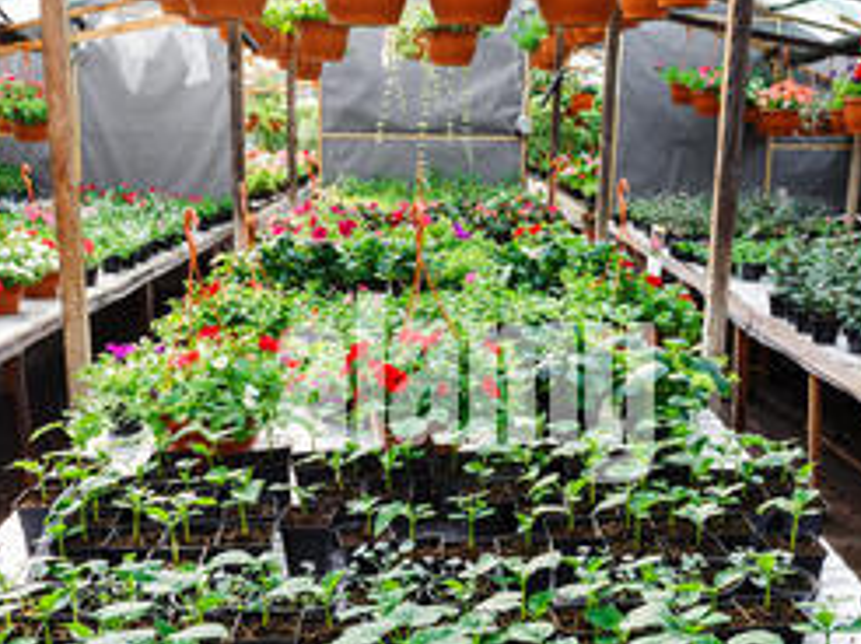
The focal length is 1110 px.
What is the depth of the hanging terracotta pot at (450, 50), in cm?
677.0
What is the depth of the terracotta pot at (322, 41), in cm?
737.1
